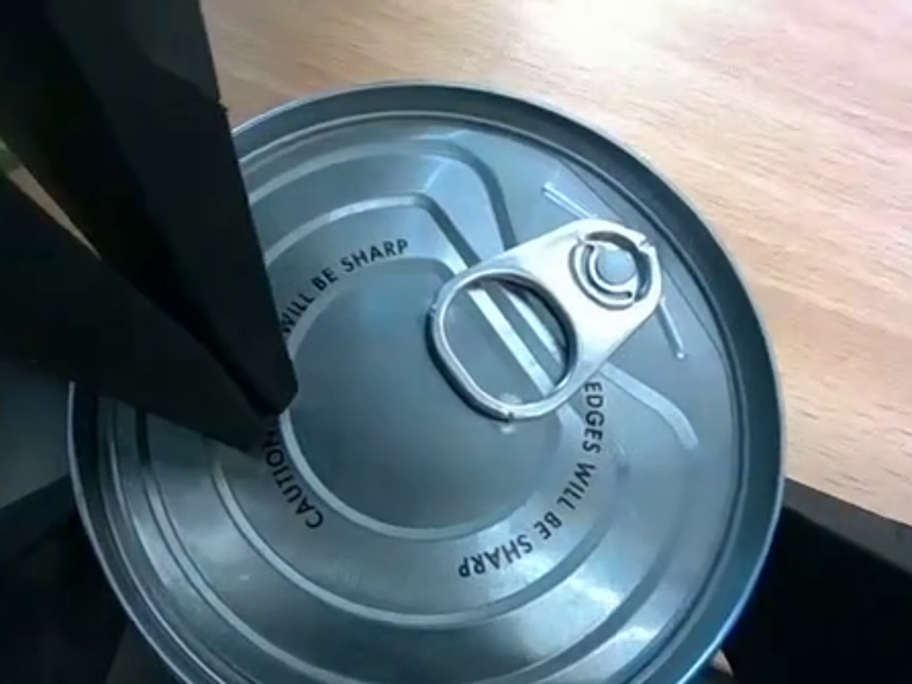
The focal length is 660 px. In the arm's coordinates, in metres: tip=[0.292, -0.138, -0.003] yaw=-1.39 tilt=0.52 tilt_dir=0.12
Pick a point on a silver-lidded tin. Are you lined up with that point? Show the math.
Silver-lidded tin: pixel (466, 564)
Spot straight below the gripper: (426, 481)
Offset right in the picture ≈ 0.000 m
Offset up in the picture ≈ -0.009 m
Picture right, in the arm's axes = (cos(yaw), sin(yaw)) = (cos(-1.39), sin(-1.39)) = (0.180, -0.984)
Picture up, in the arm's axes = (-sin(yaw), cos(yaw)) = (0.984, 0.180)
Move = offset right × picture right + offset up × picture up = 0.000 × (0.180, -0.984) + (-0.009) × (0.984, 0.180) = (-0.009, -0.002) m
Goal = tip + move = (0.292, -0.138) + (-0.009, -0.002) = (0.283, -0.140) m
Distance to move = √((-0.009)² + (-0.002)²) = 0.009 m
Lined up (within 0.02 m)? 0.009 < 0.02, so yes
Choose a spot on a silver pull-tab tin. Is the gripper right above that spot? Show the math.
Silver pull-tab tin: pixel (588, 266)
Spot straight below the gripper: (426, 481)
Offset right in the picture ≈ 0.017 m
Offset up in the picture ≈ 0.026 m
Picture right, in the arm's axes = (cos(yaw), sin(yaw)) = (cos(-1.39), sin(-1.39)) = (0.180, -0.984)
Picture up, in the arm's axes = (-sin(yaw), cos(yaw)) = (0.984, 0.180)
Move = offset right × picture right + offset up × picture up = 0.017 × (0.180, -0.984) + 0.026 × (0.984, 0.180) = (0.029, -0.012) m
Goal = tip + move = (0.292, -0.138) + (0.029, -0.012) = (0.321, -0.150) m
Distance to move = √(0.029² + (-0.012)²) = 0.031 m
Lined up (within 0.02 m)? 0.031 ≥ 0.02, so no
